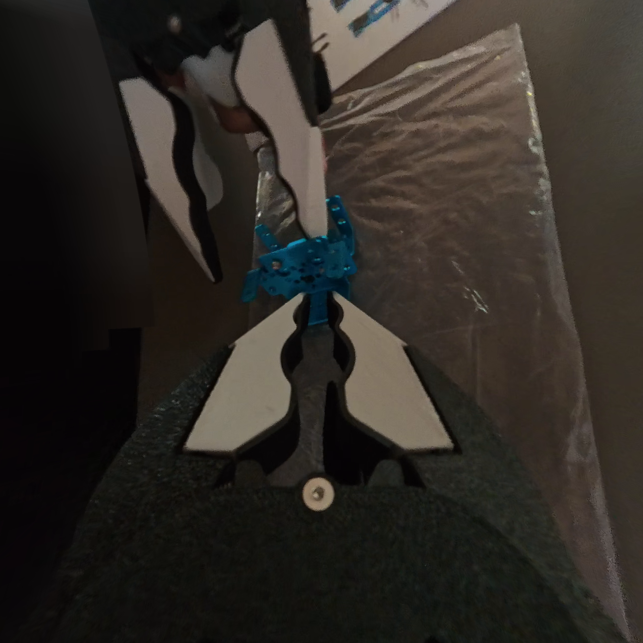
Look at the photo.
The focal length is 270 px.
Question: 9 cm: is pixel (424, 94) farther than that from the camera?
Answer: yes

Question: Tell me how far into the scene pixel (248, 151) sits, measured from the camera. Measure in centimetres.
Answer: 22.8 cm, roughly.

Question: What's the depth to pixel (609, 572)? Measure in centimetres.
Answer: The camera is 9.9 cm from pixel (609, 572).

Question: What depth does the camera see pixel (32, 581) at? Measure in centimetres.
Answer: 16.2 cm from the camera.

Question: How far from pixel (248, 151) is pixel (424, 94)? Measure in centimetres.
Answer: I get 13.9 cm.

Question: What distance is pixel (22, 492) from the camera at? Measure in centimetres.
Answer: Its depth is about 16.1 cm.

